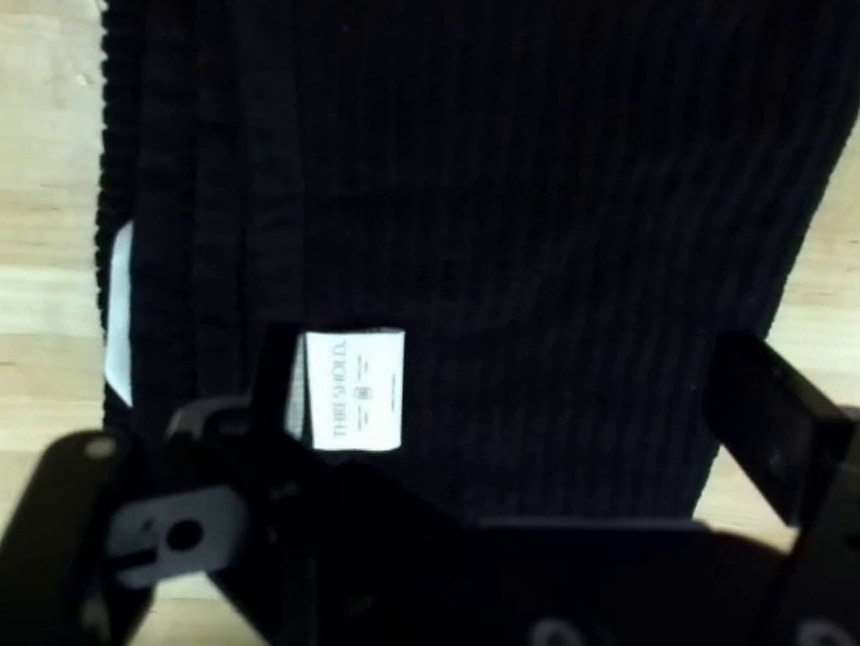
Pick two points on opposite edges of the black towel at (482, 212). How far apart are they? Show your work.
Physical size: about 19.8 cm
Opposite edges: (99, 212), (812, 212)
Size in pixels = 812 - 99 = 713 px
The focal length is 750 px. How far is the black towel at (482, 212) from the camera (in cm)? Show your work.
Depth = focal length * physical size / size in pixels = 750 * 19.8 / 713 = 20.8 cm
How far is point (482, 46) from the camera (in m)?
0.189
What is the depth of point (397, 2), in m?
0.184
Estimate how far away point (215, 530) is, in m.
0.112
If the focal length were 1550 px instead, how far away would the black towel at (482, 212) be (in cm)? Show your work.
Depth = focal length * physical size / size in pixels = 1550 * 19.8 / 713 = 43.0 cm
